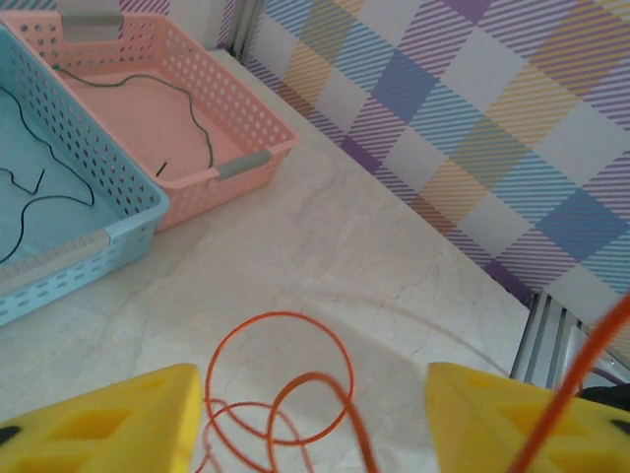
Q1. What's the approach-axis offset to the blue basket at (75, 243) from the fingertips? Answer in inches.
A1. 7.2 inches.

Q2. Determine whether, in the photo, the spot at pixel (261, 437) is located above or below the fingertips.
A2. Below.

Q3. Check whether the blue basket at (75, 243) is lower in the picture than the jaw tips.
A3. No.

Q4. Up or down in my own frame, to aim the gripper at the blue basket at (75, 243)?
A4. Down.

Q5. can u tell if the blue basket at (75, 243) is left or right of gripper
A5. Left.

